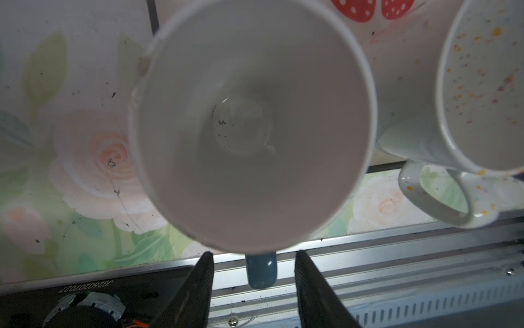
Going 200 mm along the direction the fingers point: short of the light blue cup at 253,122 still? No.
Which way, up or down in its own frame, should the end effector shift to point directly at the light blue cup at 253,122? Up.
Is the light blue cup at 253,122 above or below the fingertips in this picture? Above.
